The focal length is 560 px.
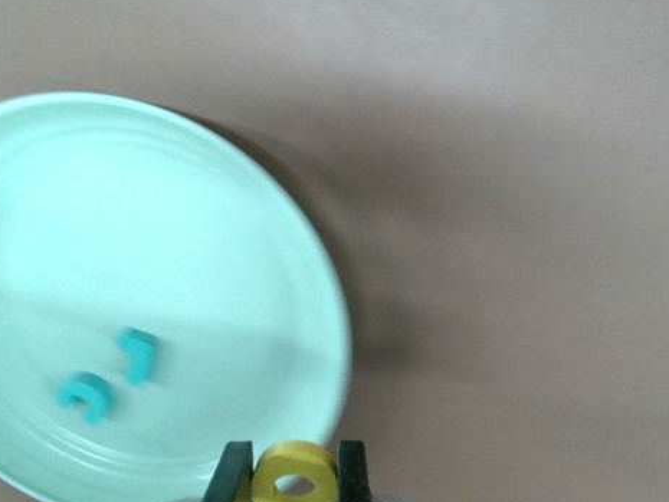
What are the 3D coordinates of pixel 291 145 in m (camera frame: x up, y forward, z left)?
(0.042, 0.222, 0.017)

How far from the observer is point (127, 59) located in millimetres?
217

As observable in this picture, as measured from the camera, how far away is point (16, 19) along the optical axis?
0.215 meters

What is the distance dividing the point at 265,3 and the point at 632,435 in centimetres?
24.1

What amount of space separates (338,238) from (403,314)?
44 mm

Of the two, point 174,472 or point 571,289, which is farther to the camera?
point 174,472

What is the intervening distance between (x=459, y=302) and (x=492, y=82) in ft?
0.293

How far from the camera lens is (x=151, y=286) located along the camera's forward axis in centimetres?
24.1

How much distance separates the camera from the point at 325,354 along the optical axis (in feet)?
0.751

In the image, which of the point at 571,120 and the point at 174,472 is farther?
the point at 174,472

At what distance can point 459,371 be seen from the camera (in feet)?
0.811

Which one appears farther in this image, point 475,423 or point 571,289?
point 475,423

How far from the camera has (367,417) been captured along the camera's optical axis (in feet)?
0.848

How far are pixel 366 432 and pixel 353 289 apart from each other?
0.072 m

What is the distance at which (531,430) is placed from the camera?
253mm

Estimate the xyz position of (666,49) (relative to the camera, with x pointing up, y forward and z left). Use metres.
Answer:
(0.072, 0.200, -0.119)

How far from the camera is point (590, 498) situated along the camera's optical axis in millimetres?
262

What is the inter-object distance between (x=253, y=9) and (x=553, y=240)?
0.147 m

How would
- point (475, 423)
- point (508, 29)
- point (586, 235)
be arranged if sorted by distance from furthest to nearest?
1. point (475, 423)
2. point (586, 235)
3. point (508, 29)

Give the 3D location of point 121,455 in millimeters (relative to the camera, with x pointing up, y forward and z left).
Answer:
(-100, 267, 104)

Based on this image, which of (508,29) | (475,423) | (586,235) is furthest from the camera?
(475,423)

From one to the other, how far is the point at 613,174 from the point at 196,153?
160 mm

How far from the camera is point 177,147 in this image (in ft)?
0.698
